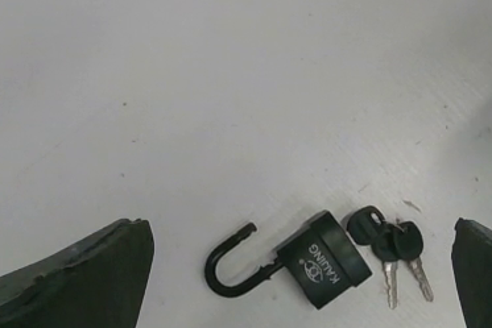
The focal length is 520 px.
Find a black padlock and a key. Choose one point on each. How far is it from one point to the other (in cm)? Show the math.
Black padlock: pixel (319, 256), depth: about 36.2 cm
Key: pixel (384, 252), depth: about 38.6 cm
Difference across the image: about 4.9 cm
Depth difference = 38.6 - 36.2 = 2.4 cm
Straight-line distance = sqrt(difference across the image^2 + depth difference^2) = sqrt(4.9^2 + 2.4^2) = 5.5 cm
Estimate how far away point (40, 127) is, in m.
0.387
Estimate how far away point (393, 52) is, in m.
0.422
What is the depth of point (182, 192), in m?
0.388
